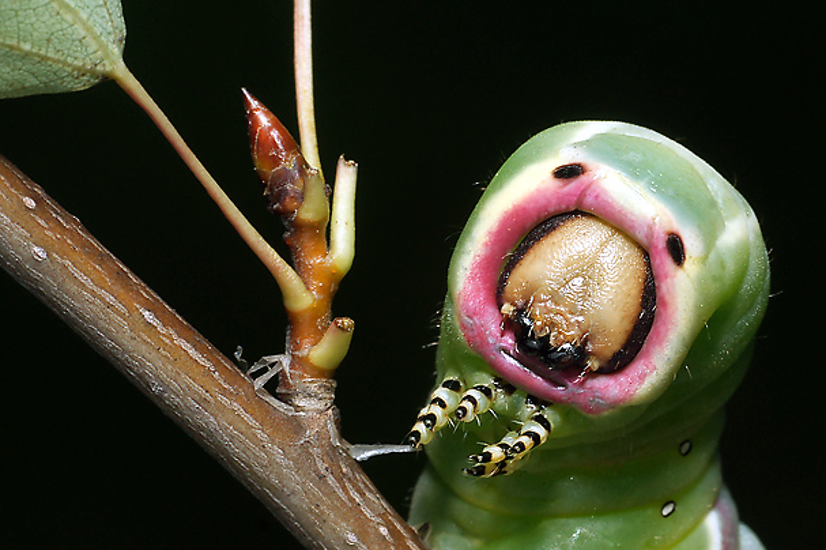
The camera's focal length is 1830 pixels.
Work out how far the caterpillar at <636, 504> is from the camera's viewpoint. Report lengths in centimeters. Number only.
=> 7.8
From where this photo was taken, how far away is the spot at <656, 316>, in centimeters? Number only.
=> 6.8
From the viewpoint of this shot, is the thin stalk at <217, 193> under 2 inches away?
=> no
